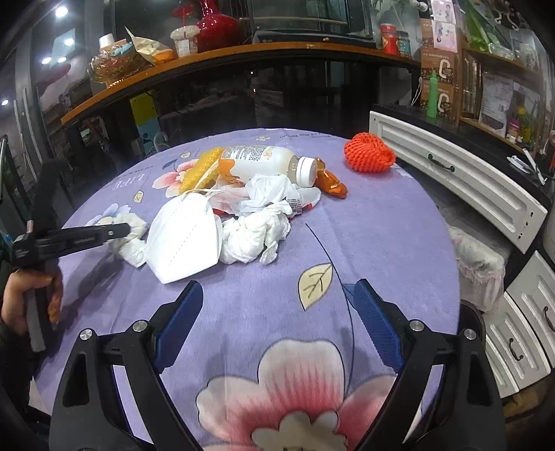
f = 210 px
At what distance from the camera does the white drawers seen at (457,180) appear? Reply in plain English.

Depth: 47.5 centimetres.

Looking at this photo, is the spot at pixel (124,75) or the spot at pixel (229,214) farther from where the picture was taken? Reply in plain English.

The spot at pixel (124,75) is deeper.

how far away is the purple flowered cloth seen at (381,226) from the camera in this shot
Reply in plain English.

Maybe 23.0 centimetres.

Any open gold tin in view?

no

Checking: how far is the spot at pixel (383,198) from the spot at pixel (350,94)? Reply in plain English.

Estimated: 137.0 centimetres.

